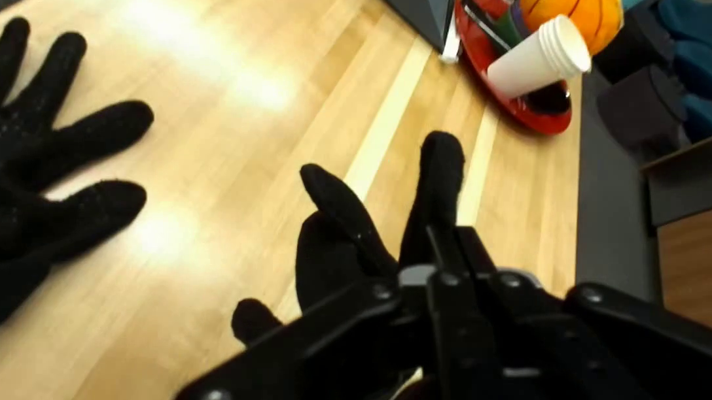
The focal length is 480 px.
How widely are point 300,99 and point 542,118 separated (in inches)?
15.80

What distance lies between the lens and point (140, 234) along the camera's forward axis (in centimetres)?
31.4

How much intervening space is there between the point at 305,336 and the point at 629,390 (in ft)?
0.199

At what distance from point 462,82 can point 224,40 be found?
0.341 m

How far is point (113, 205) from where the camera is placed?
286mm

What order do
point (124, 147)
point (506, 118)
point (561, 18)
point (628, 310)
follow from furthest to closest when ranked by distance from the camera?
point (506, 118) → point (561, 18) → point (124, 147) → point (628, 310)

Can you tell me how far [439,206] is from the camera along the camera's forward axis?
0.522ft

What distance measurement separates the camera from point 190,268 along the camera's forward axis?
0.324m

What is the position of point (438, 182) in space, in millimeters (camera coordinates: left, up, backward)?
(-27, 6, -160)

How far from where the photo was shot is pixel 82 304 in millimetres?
279

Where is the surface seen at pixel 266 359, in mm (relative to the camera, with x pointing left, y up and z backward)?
(17, -31, -94)

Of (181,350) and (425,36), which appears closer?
(181,350)

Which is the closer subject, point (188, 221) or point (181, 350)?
point (181, 350)

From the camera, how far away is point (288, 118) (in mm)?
430

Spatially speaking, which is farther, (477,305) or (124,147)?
(124,147)

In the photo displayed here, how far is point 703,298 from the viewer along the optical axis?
2.265 m

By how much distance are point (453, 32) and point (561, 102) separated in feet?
0.669

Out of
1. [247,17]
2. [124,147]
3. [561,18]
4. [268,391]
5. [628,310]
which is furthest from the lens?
[561,18]

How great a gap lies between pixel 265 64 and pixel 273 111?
49 millimetres

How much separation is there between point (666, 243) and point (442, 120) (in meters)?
2.701

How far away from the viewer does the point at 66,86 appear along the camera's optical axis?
0.307m

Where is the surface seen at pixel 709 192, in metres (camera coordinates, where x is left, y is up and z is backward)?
(-1.999, 0.043, -2.673)

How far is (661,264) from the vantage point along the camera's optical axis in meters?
2.606
